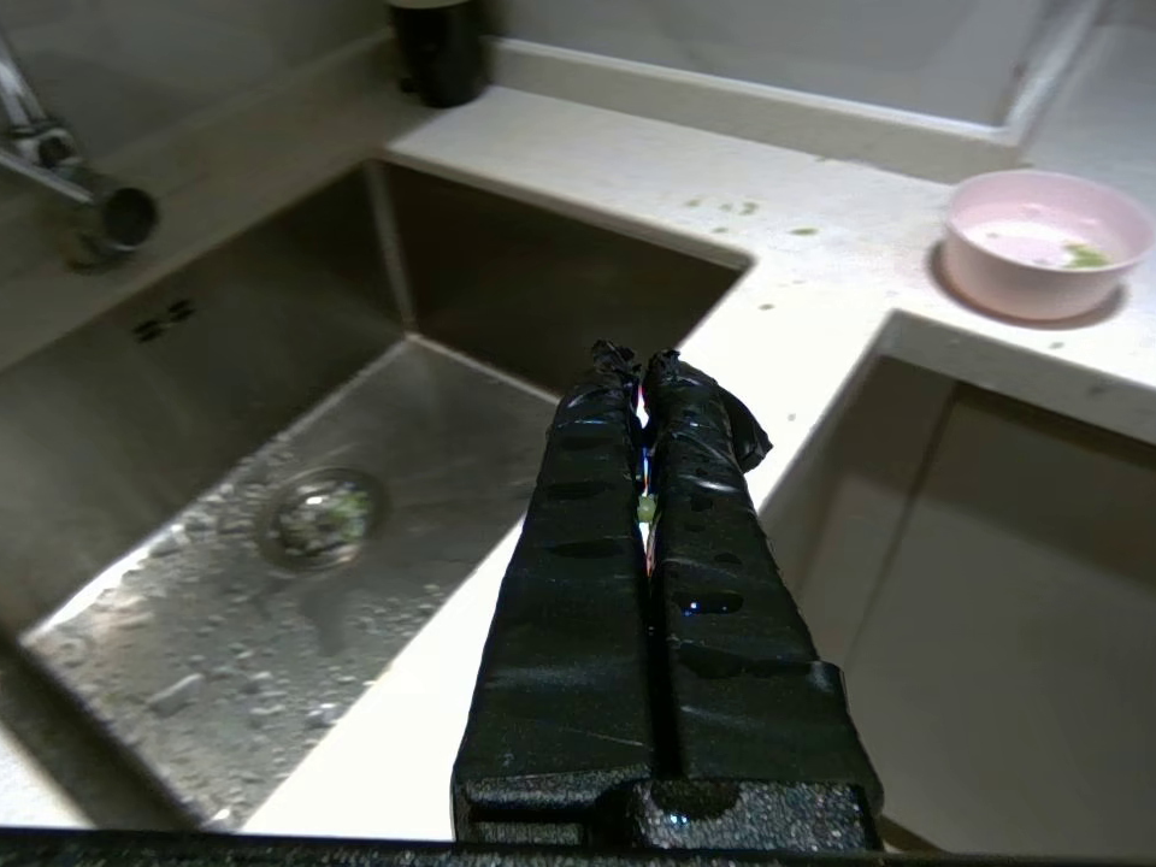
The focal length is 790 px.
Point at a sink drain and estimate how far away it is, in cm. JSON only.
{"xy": [328, 503], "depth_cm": 71.3}
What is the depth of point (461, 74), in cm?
76.0
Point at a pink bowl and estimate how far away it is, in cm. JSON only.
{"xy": [1050, 236], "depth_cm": 52.7}
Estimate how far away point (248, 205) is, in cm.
68.3
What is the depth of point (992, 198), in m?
0.541
